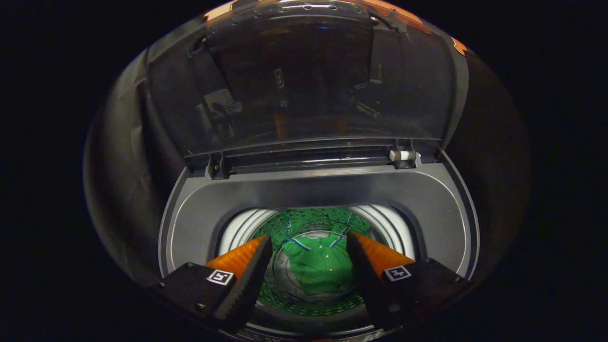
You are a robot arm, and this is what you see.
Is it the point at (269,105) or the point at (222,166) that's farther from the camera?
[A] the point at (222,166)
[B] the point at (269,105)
[A] the point at (222,166)
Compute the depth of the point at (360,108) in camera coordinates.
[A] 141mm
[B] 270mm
[A] 141mm
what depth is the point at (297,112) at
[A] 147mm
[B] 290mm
[A] 147mm
